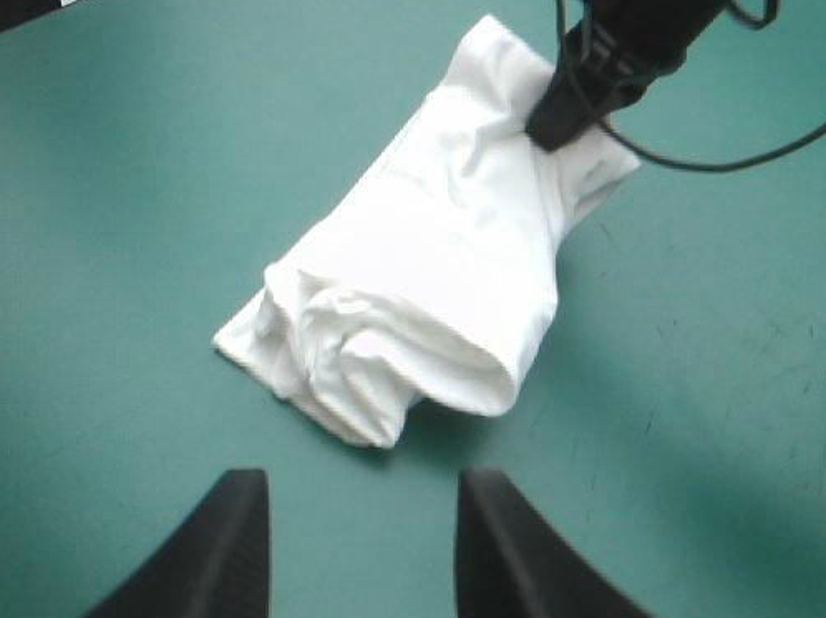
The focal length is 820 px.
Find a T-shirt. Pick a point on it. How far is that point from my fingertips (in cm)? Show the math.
Where the fingertips would meet: pixel (372, 525), depth: about 12.0 cm
T-shirt: pixel (418, 285), depth: about 43.6 cm
Forward = object depth - fingertip depth = 43.6 - 12.0 = 31.6 cm
Right of the fingertips: about 2.9 cm
Down from the fingertips: about -4.5 cm
Total distance = sqrt(forward^2 + right^2 + down^2) = sqrt(31.6^2 + 2.9^2 + (-4.5)^2) = 32.1 cm
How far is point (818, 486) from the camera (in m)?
0.489
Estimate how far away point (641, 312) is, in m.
0.542
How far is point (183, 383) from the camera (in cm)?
49.9
